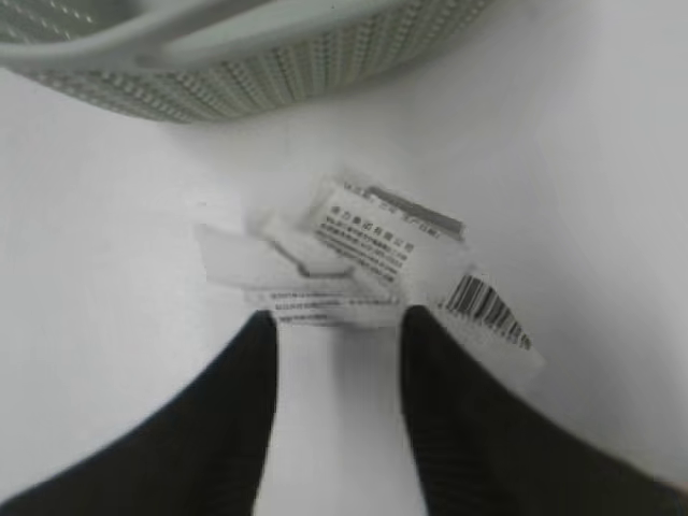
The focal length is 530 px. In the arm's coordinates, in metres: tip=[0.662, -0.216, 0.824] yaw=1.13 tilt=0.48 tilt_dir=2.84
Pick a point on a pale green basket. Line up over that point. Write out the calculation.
Pale green basket: at (173, 59)
Where the gripper would land: (348, 324)
Offset right in the image ≈ -0.031 m
Offset up in the image ≈ 0.059 m
Image right, in the arm's axes = (cos(yaw), sin(yaw)) = (cos(1.13), sin(1.13)) = (0.427, 0.904)
Image up, in the arm's axes = (-sin(yaw), cos(yaw)) = (-0.904, 0.427)
Move = offset right × image right + offset up × image up = -0.031 × (0.427, 0.904) + 0.059 × (-0.904, 0.427) = (-0.067, -0.003) m
Goal = tip + move = (0.662, -0.216) + (-0.067, -0.003) = (0.595, -0.219) m
Distance to move = √((-0.067)² + (-0.003)²) = 0.067 m
Lined up before moving (within 0.02 m)? 0.067 ≥ 0.02, so no
